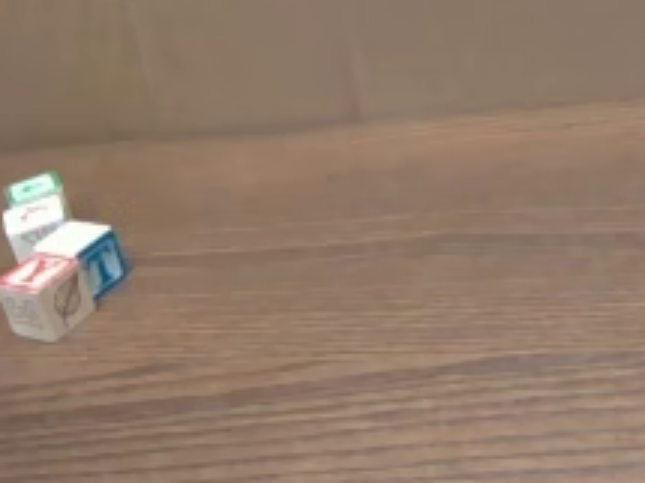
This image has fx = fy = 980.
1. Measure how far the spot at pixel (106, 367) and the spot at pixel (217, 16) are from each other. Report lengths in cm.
27.4 centimetres.
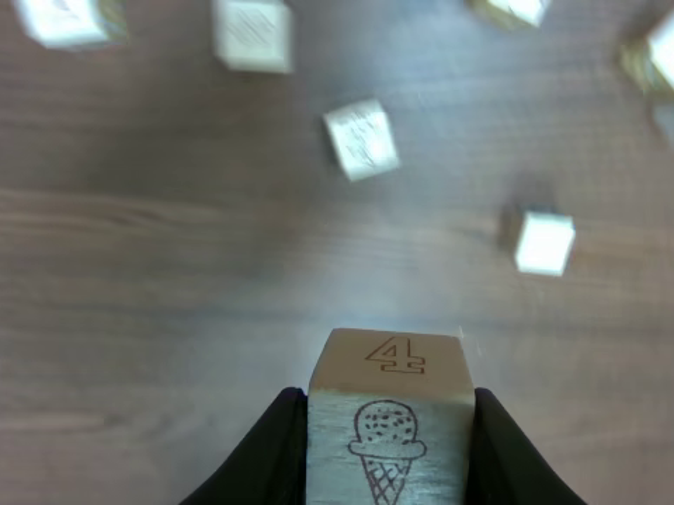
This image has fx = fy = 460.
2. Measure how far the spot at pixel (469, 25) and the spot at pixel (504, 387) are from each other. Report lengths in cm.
24.8 centimetres.
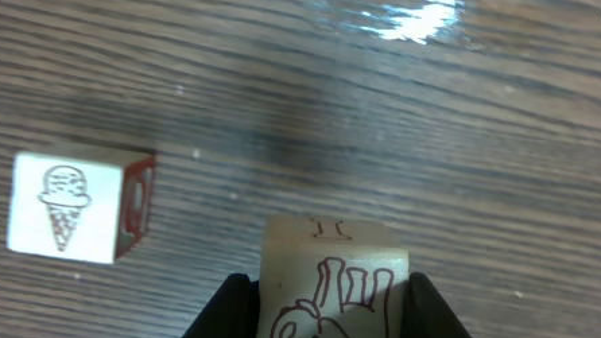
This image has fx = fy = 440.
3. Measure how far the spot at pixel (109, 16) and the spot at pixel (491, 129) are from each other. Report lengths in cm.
13.9 centimetres.
